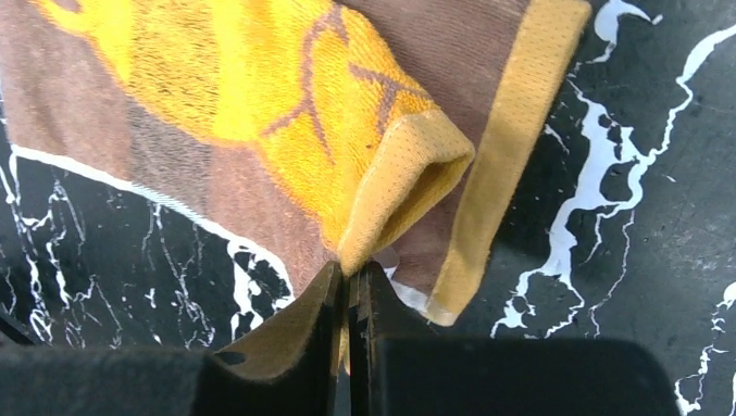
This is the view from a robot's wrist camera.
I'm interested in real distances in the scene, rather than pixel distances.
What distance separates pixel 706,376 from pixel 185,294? about 0.254 metres
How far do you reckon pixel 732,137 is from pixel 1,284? about 0.499 metres
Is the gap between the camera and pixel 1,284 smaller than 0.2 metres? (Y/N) N
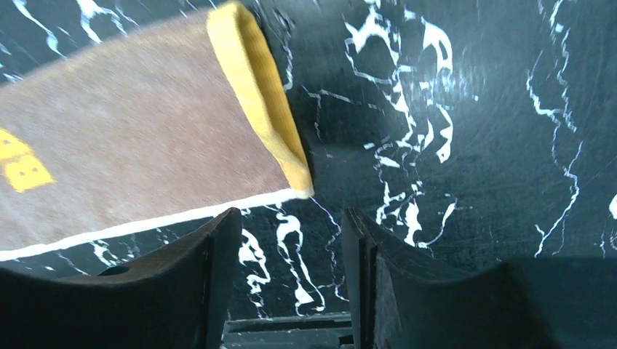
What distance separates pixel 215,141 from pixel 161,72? about 0.052 metres
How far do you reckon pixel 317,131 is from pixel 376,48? about 0.057 metres
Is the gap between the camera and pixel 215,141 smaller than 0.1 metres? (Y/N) N
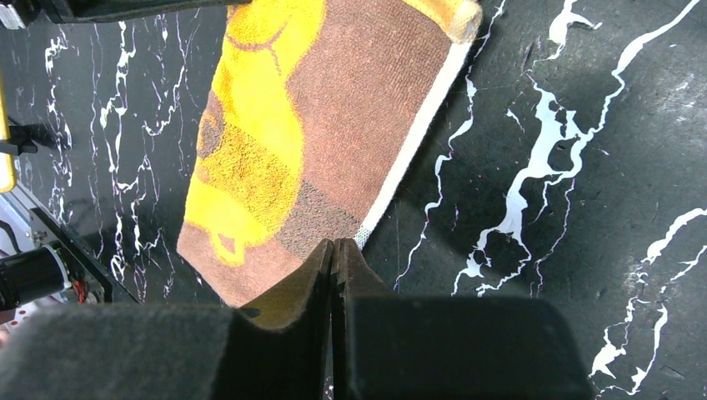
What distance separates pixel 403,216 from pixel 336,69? about 0.081 metres
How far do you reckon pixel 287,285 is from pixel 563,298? about 0.129 metres
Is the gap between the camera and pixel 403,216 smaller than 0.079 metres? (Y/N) N
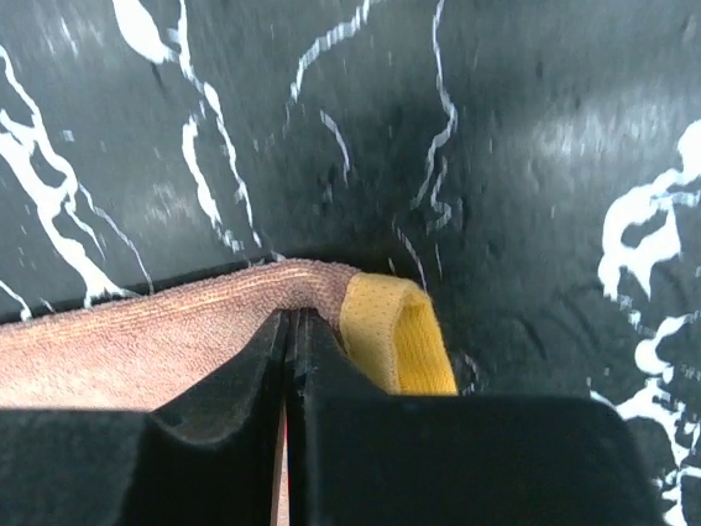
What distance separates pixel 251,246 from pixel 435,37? about 0.070 metres
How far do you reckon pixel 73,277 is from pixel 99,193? about 0.035 metres
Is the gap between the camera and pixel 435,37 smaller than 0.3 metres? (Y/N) Y
